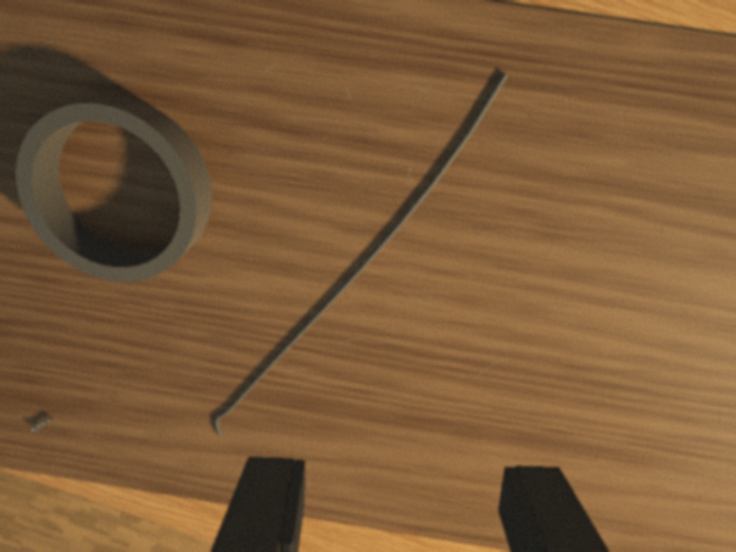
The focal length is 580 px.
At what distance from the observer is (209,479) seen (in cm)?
39.6

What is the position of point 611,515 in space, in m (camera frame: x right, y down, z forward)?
(0.159, 0.156, 0.379)

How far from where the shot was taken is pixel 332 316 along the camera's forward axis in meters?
0.34

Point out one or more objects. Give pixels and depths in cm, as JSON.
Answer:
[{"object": "bolt", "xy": [40, 424], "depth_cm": 38.2}]

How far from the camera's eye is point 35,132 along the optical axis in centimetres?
28.1

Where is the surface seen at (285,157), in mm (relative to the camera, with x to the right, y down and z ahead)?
(-43, -61, 300)

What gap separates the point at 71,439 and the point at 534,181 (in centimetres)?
33.9

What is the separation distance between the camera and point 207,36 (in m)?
0.28

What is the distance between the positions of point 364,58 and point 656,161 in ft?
0.50

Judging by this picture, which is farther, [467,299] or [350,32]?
[467,299]

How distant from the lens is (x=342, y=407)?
1.187 ft

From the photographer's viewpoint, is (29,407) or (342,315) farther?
(29,407)

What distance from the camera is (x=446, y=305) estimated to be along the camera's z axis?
327 millimetres

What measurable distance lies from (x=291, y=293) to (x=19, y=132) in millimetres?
166

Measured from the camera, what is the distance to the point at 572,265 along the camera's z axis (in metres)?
0.31

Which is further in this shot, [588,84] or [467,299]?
[467,299]

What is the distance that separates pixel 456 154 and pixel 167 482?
294 millimetres

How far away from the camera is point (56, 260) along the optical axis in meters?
0.34
